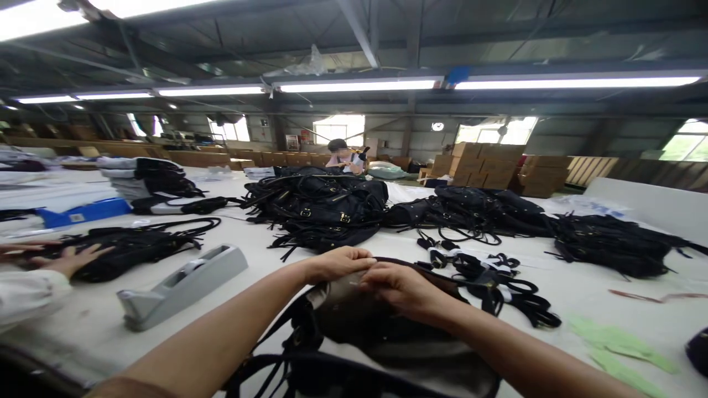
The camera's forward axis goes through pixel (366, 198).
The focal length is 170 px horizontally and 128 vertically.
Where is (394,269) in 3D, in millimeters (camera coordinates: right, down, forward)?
(40, 133, 246)

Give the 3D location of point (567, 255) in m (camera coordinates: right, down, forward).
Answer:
(0.780, 0.289, 0.670)

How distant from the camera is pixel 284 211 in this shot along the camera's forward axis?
2.301 feet

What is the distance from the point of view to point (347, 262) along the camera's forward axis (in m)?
0.273

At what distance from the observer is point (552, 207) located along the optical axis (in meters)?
1.264

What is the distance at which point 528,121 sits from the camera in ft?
24.477

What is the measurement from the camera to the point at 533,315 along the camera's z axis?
0.399m

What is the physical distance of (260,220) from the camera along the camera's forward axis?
0.800 metres

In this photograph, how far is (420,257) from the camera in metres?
0.590

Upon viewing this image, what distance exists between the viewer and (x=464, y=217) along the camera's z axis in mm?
883

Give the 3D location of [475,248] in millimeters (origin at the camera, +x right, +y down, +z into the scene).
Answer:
(432, 260, 684)

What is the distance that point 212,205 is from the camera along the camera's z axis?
0.930 metres
